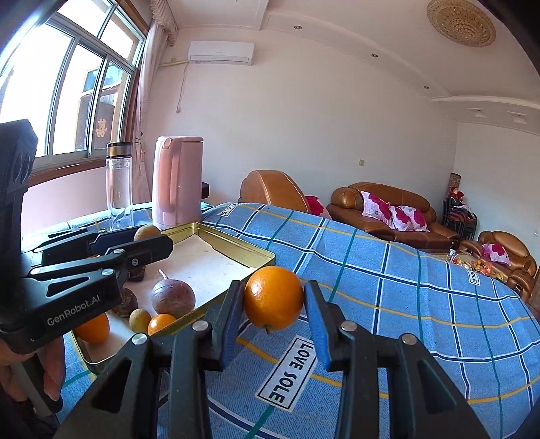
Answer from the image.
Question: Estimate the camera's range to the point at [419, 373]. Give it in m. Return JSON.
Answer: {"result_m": 0.05}

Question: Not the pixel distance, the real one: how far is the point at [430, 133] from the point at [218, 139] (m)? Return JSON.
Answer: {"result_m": 3.59}

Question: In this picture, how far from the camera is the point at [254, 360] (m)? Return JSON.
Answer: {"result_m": 0.18}

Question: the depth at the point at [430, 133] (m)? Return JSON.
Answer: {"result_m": 2.61}

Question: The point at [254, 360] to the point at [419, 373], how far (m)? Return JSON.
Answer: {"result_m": 0.17}

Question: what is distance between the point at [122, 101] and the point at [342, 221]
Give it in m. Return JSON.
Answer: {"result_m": 2.83}

